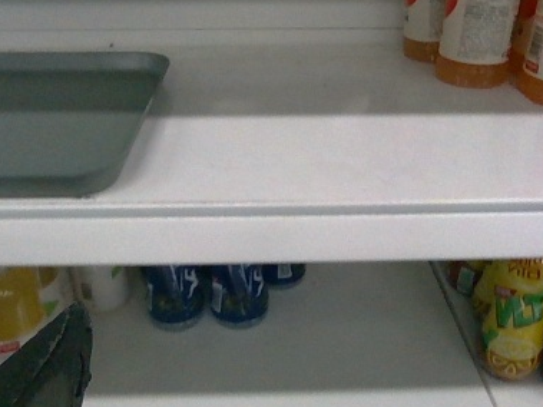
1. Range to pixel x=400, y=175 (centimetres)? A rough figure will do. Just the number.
39
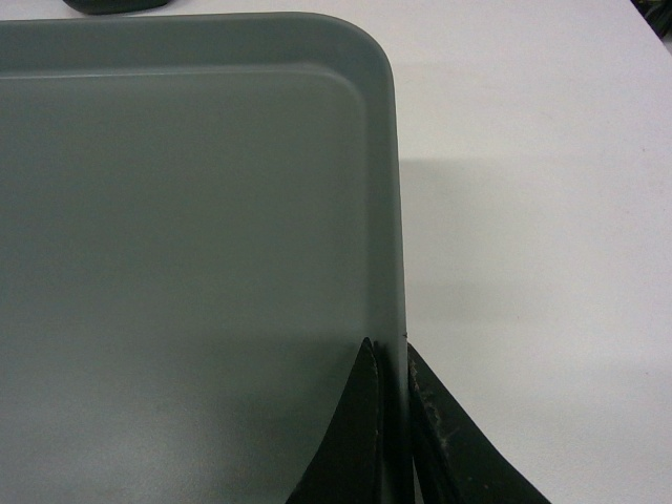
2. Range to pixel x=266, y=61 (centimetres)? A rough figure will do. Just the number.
15
